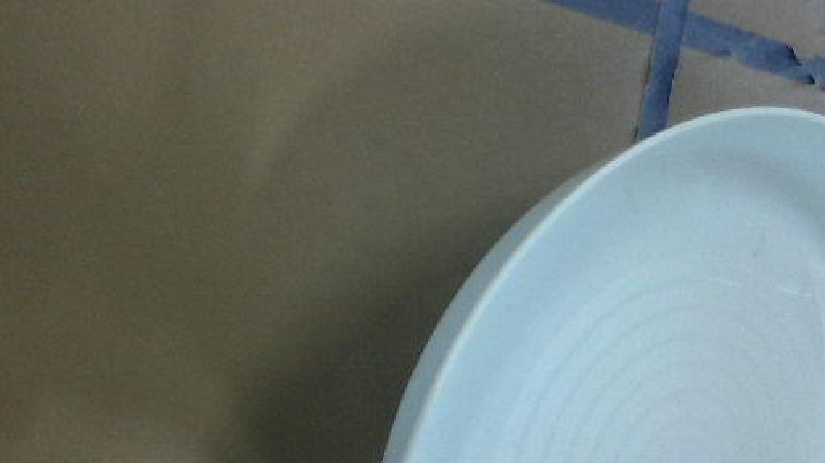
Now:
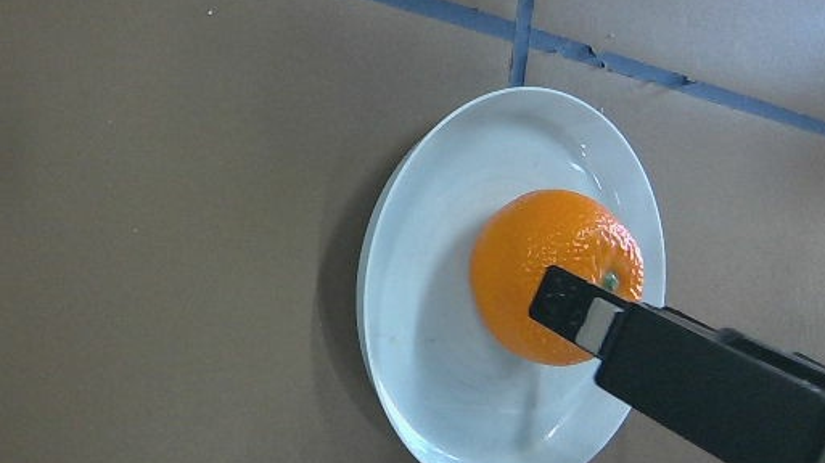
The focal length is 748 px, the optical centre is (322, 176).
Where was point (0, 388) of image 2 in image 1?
out of view
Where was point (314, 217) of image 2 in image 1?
[260, 330]
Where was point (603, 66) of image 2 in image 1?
[813, 82]
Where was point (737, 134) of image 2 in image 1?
out of view
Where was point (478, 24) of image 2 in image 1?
[592, 3]
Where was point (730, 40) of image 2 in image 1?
out of view
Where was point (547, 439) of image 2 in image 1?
out of view
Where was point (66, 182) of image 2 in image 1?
out of view
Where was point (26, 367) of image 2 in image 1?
out of view
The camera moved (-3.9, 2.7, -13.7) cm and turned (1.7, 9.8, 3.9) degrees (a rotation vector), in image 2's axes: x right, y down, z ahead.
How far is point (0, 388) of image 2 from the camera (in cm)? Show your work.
In image 1: out of view, so can't triangulate
Depth: about 25.0 cm
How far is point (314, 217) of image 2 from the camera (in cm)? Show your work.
In image 1: (260, 330)
Lens distortion: small
Corrected for the turn = (260, 330) rotated by (-1.7, -9.8, -3.9) degrees = (139, 367)
Disparity in x = 139 - 314 = -175 px
Pixels from centre = 139 - 322 = -183 px
Depth = (focal length * move right - pixels from centre * move ahead) / disparity = (748 * (-3.9) - (-183) * (-13.7)) / (-175) = (-2917.2 - 2507.1) / (-175) = -5424.3 / (-175) = 31.0 cm
